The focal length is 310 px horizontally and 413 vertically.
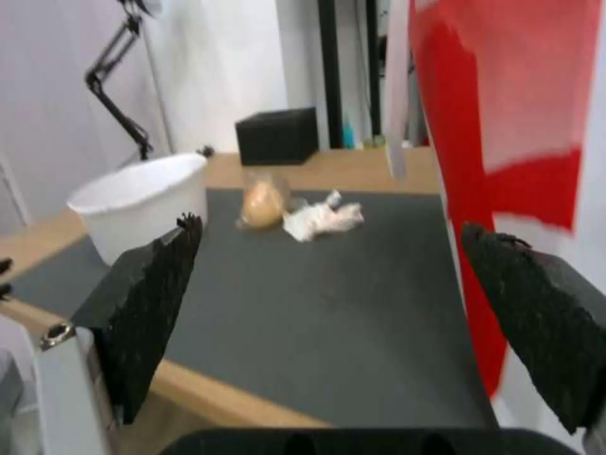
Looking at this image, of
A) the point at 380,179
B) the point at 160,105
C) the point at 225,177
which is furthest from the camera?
the point at 160,105

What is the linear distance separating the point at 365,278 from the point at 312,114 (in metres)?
0.55

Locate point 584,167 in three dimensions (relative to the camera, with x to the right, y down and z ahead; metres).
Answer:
(0.129, -0.020, 0.139)

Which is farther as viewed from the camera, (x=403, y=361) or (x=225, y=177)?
(x=225, y=177)

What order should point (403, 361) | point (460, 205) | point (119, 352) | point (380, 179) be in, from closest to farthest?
1. point (119, 352)
2. point (460, 205)
3. point (403, 361)
4. point (380, 179)

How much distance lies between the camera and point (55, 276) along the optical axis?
21.15 inches

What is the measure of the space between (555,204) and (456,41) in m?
0.08

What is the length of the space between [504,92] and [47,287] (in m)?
0.65

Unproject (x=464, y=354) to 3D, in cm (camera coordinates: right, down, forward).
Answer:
(15.3, 9.1, 28.8)

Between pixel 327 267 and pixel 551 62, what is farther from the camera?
pixel 327 267

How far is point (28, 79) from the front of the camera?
1029mm

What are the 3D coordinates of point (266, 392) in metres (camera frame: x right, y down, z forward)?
(-0.035, 0.120, 0.296)

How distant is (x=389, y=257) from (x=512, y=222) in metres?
0.26

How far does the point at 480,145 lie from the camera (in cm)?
17.3

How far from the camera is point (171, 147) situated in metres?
1.22

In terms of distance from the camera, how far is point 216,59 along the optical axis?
99.0 cm

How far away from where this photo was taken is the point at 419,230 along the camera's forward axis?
1.523 feet

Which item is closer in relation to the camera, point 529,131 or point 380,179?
point 529,131

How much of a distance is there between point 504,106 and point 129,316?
180mm

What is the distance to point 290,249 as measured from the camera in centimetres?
48.2

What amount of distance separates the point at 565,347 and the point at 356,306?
0.29m

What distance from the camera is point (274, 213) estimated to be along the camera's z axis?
536 mm

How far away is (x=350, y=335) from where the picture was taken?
1.088ft
